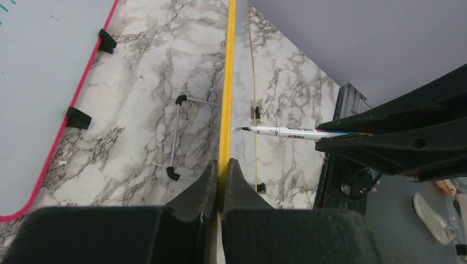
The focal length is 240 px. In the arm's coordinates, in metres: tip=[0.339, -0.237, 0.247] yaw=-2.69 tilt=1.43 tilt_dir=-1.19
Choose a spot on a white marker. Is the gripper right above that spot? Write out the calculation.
White marker: at (282, 132)
Going straight down, the gripper lands at: (150, 225)
Gap right in the image ≈ 0.072 m
Gap up in the image ≈ 0.057 m
Image right, in the arm's axes = (cos(yaw), sin(yaw)) = (cos(-2.69), sin(-2.69)) = (-0.900, -0.436)
Image up, in the arm's axes = (-sin(yaw), cos(yaw)) = (0.436, -0.900)
Move = gap right × image right + gap up × image up = 0.072 × (-0.900, -0.436) + 0.057 × (0.436, -0.900) = (-0.040, -0.083) m
Goal = tip + move = (0.339, -0.237) + (-0.040, -0.083) = (0.299, -0.320) m
Distance to move = √((-0.040)² + (-0.083)²) = 0.092 m
Lined up (within 0.02 m)? 0.092 ≥ 0.02, so no
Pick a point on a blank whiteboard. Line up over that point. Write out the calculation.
Blank whiteboard: at (49, 27)
Going straight down, the gripper lands at: (150, 225)
Gap right in the image ≈ -0.172 m
Gap up in the image ≈ 0.198 m
Image right, in the arm's axes = (cos(yaw), sin(yaw)) = (cos(-2.69), sin(-2.69)) = (-0.900, -0.436)
Image up, in the arm's axes = (-sin(yaw), cos(yaw)) = (0.436, -0.900)
Move = gap right × image right + gap up × image up = -0.172 × (-0.900, -0.436) + 0.198 × (0.436, -0.900) = (0.241, -0.103) m
Goal = tip + move = (0.339, -0.237) + (0.241, -0.103) = (0.580, -0.340) m
Distance to move = √(0.241² + (-0.103)²) = 0.262 m
Lined up before the move (within 0.02 m)? 0.262 ≥ 0.02, so no
